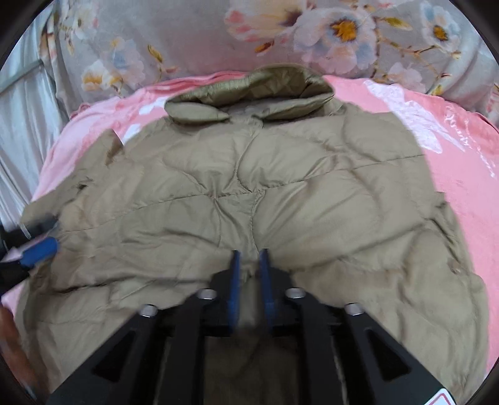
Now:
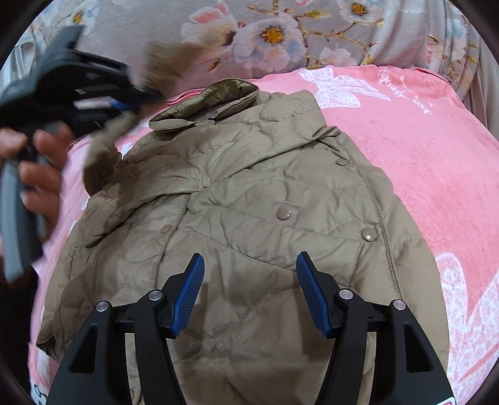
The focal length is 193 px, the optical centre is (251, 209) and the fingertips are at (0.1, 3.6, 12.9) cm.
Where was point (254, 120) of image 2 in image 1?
[337, 144]
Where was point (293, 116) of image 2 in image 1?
[398, 160]
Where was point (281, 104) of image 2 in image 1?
[376, 129]
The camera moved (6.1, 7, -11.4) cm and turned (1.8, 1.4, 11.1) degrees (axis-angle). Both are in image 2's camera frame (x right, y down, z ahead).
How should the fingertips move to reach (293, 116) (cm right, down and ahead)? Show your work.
Match in image 1: (398, 160)
Lens distortion: too large to triangulate
Estimated depth ≈ 25.8 cm
Right of the camera ≈ 6.2 cm
Down from the camera ≈ -13.7 cm
From the fingertips = (right, down, depth) - fingertips = (6.2, -13.7, 25.8) - (0.1, 3.6, 12.9) = (6.1, -17.3, 12.9) cm
Would the fingertips close on that exact spot? no
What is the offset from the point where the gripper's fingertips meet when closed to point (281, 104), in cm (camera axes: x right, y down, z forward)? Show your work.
Match in image 1: (376, 129)
Lens distortion: too large to triangulate
Estimated depth ≈ 28.4 cm
Right of the camera ≈ 5.1 cm
Down from the camera ≈ -17.5 cm
From the fingertips = (right, down, depth) - fingertips = (5.1, -17.5, 28.4) - (0.1, 3.6, 12.9) = (5.0, -21.1, 15.5) cm
Would the fingertips close on that exact spot? no
